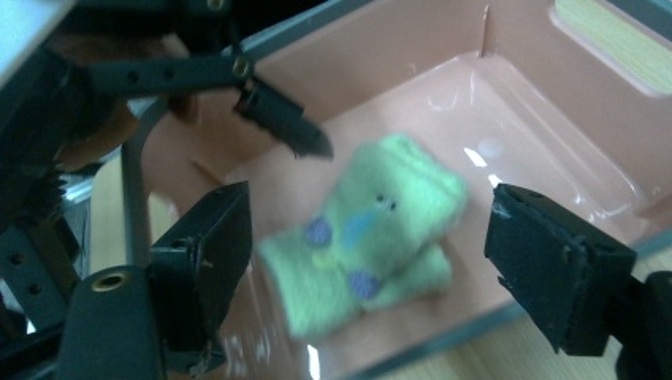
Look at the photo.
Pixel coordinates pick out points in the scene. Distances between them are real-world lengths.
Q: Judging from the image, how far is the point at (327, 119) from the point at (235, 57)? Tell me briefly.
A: roughly 15.3 cm
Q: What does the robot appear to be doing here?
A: It seems to be reaching into a bin to handle a soft fabric item.
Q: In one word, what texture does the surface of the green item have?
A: Fuzzy
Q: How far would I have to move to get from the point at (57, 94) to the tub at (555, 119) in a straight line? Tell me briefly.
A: Straight line: 25.7 cm.
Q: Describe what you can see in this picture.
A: A soft, pale green fabric item with a small face and purple patches lies in a shiny pinkish bin with a dark rim. Black gripper parts reach in from the left and right, and another dark mechanical arm comes in from the upper left. The bin rests on a light wooden surface.
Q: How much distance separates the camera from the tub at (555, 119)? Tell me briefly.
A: Looks like 22.6 cm.
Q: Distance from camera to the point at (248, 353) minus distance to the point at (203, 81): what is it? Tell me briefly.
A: The point at (248, 353) is farther by 11.3 cm.
